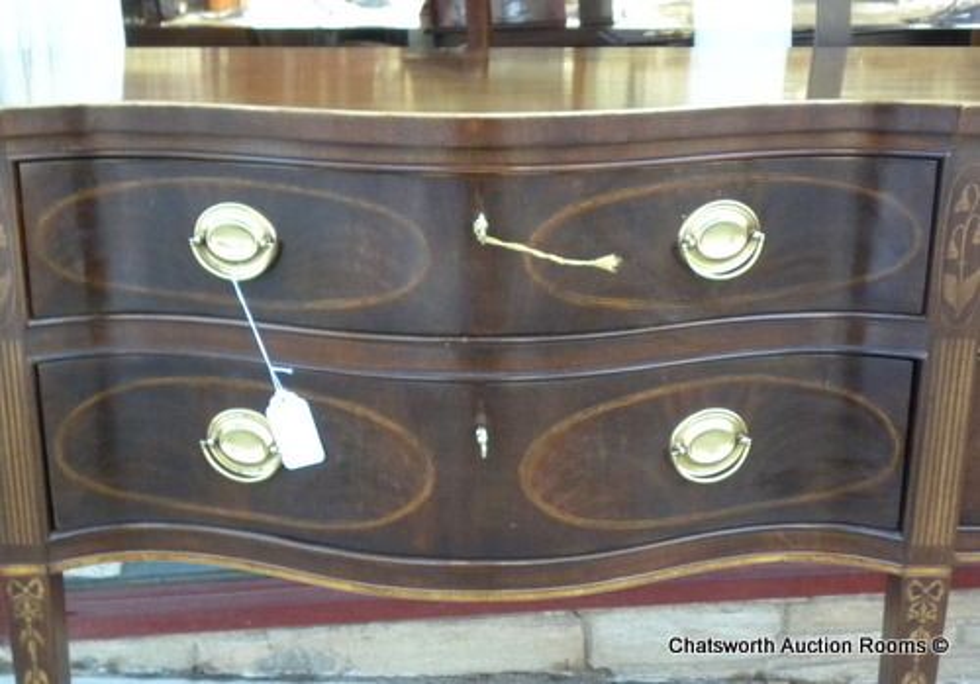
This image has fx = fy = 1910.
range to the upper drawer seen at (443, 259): 1.32 m
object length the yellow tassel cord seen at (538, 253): 0.10 m
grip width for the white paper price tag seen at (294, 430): 0.03 m
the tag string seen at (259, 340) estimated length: 0.08 m
